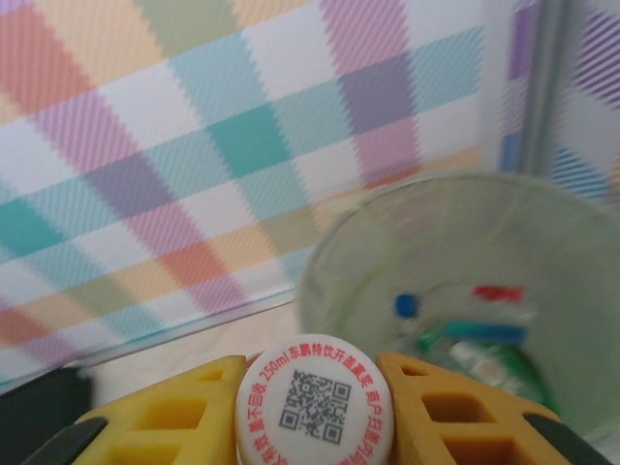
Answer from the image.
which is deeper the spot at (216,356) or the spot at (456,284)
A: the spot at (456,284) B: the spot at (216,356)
B
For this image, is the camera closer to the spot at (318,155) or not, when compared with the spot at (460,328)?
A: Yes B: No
B
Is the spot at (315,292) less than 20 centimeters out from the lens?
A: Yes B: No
B
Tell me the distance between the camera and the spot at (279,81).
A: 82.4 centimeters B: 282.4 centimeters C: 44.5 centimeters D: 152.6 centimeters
C
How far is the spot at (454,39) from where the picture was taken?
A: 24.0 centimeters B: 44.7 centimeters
B
